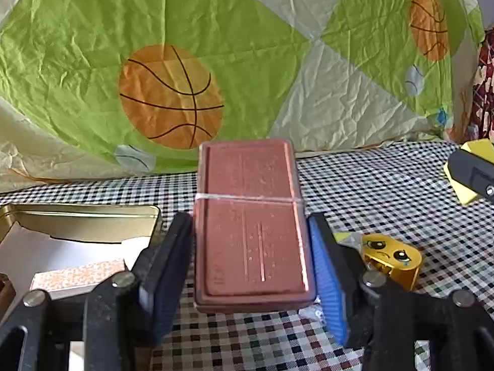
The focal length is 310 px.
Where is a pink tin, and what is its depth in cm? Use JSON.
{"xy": [253, 226], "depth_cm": 11.1}
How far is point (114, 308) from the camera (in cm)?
6.4
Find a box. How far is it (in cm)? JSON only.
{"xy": [6, 226], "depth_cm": 25.9}
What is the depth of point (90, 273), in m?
0.185
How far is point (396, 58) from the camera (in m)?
0.550
